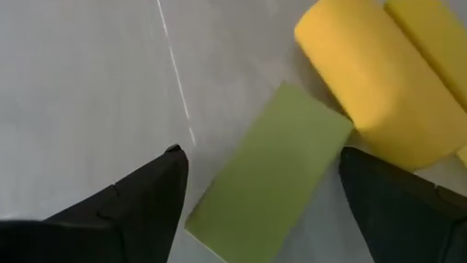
[request] Moving your eyes upward from the bottom of the picture, which do you hit first: the rounded yellow block @ (381, 114) or the light green block @ (269, 180)?
[reply] The light green block
[request] In a mirror-image copy of the picture, is the rounded yellow block @ (381, 114) farther left than the light green block @ (269, 180)?
[reply] Yes
[request] If the robot collected items in top-down order as shown in the photo, which of the rounded yellow block @ (381, 114) or the light green block @ (269, 180) would be collected earlier?
[reply] The rounded yellow block
[request] In image pixels, stepping by dx = x of the rounded yellow block @ (381, 114) minus x of the light green block @ (269, 180) moves you which way, right or left?
[reply] Right
